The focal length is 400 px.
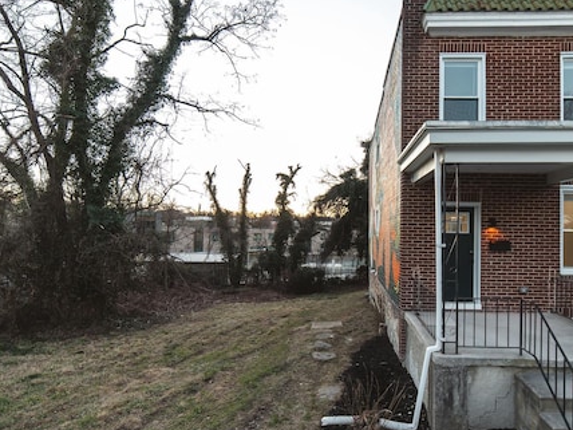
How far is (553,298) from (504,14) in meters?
5.52

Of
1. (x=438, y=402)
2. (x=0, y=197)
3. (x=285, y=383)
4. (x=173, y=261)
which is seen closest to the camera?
(x=438, y=402)

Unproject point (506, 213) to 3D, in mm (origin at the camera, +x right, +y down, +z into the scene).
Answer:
(4241, -27, 7086)

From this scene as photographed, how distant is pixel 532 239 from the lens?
22.9 ft

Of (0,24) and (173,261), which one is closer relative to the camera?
(0,24)

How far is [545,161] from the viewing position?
4.81 metres

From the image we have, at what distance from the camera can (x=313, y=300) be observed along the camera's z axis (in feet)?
59.0

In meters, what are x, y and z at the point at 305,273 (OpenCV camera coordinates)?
(1.15, 3.21, 21.32)

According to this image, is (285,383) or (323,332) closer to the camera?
(285,383)

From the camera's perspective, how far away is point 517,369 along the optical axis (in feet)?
14.5

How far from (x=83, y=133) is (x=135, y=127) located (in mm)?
1589

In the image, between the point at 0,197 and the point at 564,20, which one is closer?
the point at 564,20

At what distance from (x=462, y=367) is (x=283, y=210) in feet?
61.8

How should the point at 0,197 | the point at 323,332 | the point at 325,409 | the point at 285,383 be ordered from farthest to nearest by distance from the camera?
1. the point at 0,197
2. the point at 323,332
3. the point at 285,383
4. the point at 325,409

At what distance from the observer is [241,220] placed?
75.5 feet

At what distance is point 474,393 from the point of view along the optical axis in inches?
178

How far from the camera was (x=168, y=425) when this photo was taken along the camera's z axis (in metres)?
5.49

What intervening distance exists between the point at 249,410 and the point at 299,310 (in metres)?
9.21

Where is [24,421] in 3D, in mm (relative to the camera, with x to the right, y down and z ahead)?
(-3593, 2894, 5989)

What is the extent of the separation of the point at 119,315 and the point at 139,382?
257 inches

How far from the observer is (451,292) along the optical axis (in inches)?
284

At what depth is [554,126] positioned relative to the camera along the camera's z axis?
4465 millimetres

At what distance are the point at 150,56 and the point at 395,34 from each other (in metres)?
8.83
